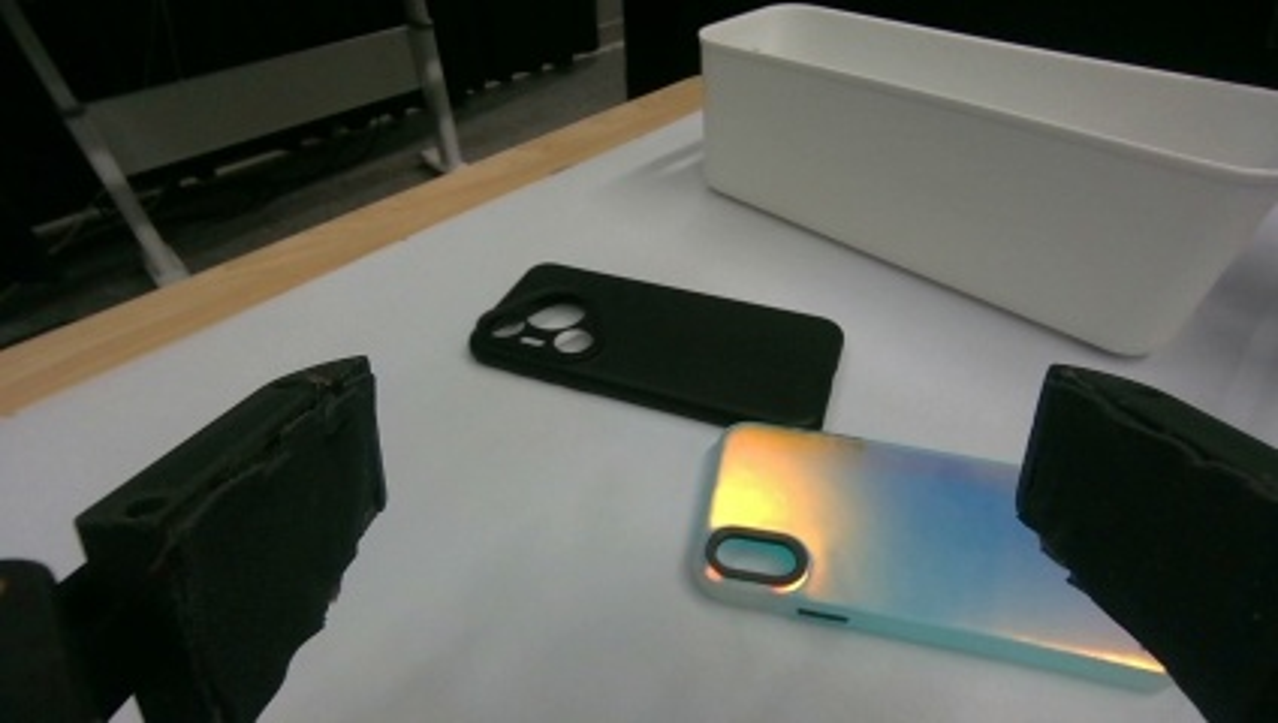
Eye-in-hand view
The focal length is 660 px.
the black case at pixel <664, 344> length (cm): 16.2
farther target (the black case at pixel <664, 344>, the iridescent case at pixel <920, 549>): black case
